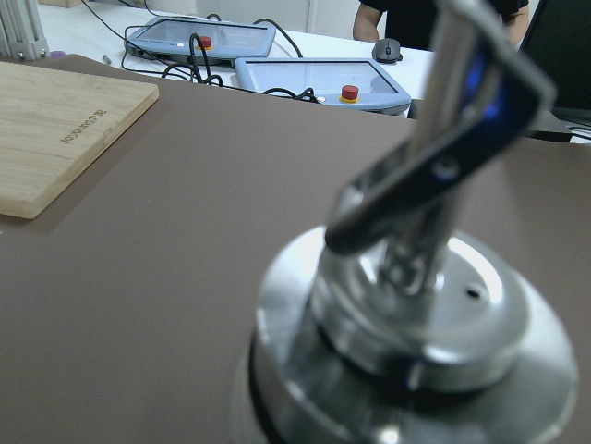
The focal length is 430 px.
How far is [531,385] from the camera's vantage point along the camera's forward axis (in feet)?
0.20

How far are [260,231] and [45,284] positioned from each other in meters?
0.15

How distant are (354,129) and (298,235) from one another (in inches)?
8.05

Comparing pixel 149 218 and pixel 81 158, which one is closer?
pixel 149 218

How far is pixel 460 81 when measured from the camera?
44 millimetres

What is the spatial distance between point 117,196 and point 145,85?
0.20m

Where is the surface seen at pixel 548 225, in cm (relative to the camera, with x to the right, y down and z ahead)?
(22.2, 0.4, 37.5)

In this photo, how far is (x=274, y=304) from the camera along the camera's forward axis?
71mm

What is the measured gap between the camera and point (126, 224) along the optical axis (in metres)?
0.33

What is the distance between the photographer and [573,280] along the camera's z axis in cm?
32.2

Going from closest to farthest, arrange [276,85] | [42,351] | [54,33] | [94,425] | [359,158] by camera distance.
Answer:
[94,425] → [42,351] → [359,158] → [276,85] → [54,33]

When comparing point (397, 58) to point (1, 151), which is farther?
point (397, 58)

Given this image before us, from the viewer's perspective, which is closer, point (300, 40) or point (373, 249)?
point (373, 249)

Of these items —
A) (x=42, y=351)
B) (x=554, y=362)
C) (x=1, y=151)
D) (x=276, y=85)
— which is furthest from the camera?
(x=276, y=85)

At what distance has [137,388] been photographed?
22.5 centimetres

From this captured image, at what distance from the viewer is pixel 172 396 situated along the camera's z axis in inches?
8.82

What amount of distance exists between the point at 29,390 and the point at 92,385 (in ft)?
0.10

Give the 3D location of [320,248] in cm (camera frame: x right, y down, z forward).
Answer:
(0.5, 0.5, 7.9)

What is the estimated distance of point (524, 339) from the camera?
0.06 metres

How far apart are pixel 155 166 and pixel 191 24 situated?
75.0 centimetres

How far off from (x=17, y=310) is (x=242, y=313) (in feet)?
0.44

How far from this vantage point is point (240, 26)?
3.365 ft

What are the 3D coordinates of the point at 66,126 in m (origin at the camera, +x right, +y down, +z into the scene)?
(-0.216, -0.089, 0.401)
